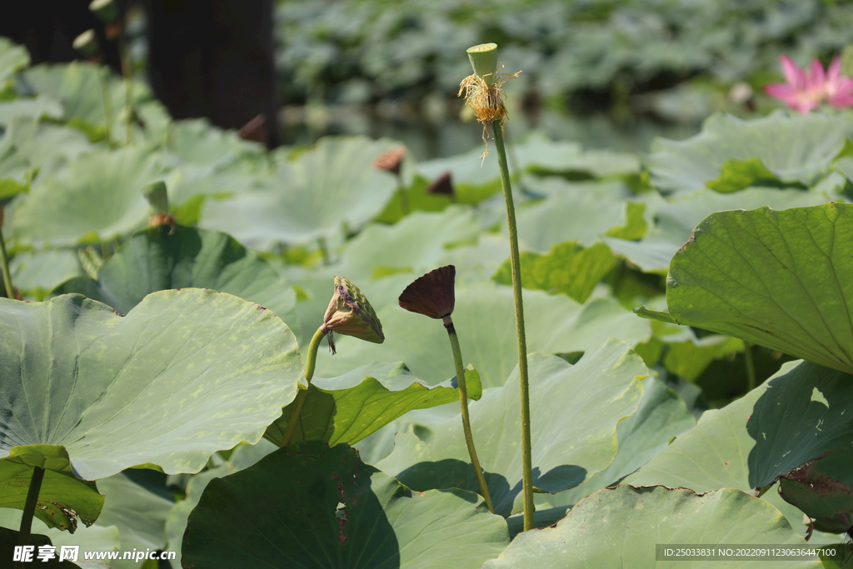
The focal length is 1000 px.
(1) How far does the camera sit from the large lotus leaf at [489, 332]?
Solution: The photo places the large lotus leaf at [489, 332] at a depth of 145.8 centimetres.
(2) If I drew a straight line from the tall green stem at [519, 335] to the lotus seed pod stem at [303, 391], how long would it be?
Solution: The distance separating the tall green stem at [519, 335] and the lotus seed pod stem at [303, 391] is roughly 25.1 centimetres.
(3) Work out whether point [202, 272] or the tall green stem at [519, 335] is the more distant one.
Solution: Of point [202, 272] and the tall green stem at [519, 335], the more remote from the camera is point [202, 272].
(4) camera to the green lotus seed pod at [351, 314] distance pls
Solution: In camera coordinates, the green lotus seed pod at [351, 314] has a depth of 100.4 centimetres.
